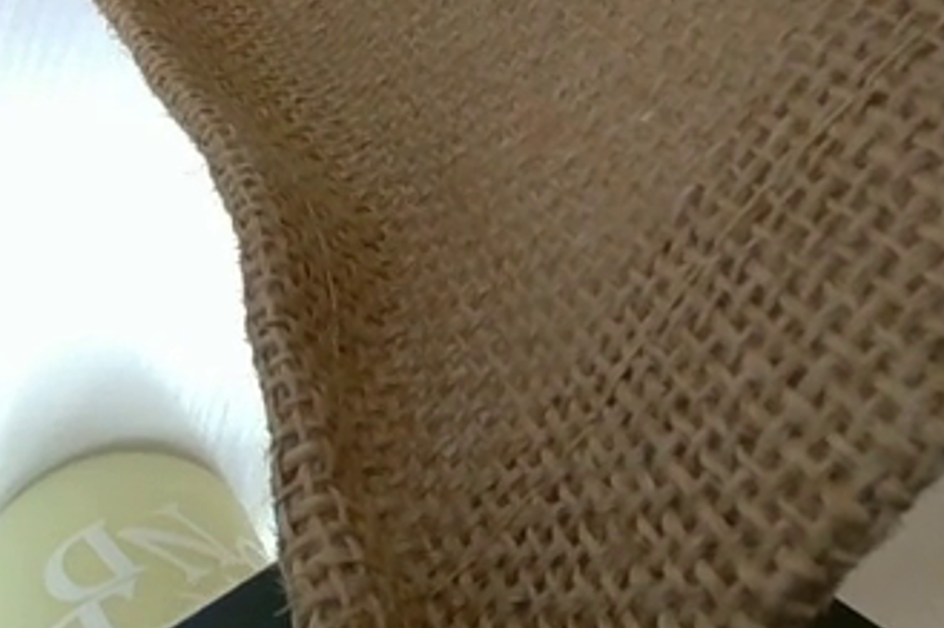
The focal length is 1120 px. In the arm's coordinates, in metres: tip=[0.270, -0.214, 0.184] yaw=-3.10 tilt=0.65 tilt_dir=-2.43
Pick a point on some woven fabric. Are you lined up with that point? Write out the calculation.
Woven fabric: at (704, 55)
Where the gripper would land if lowered vertically: (192, 135)
Error right in the picture: about 0.000 m
Error up in the picture: about 0.063 m
Picture right, in the arm's axes = (cos(yaw), sin(yaw)) = (cos(-3.10), sin(-3.10)) = (-0.999, -0.042)
Picture up, in the arm's axes = (-sin(yaw), cos(yaw)) = (0.042, -0.999)
Move = error right * picture right + error up * picture up = 0.000 * (-0.999, -0.042) + 0.063 * (0.042, -0.999) = (0.003, -0.063) m
Goal = tip + move = (0.270, -0.214) + (0.003, -0.063) = (0.273, -0.277) m
Distance to move = sqrt(0.003^2 + (-0.063)^2) = 0.063 m
Lined up (within 0.02 m)? 0.063 >= 0.02, so no
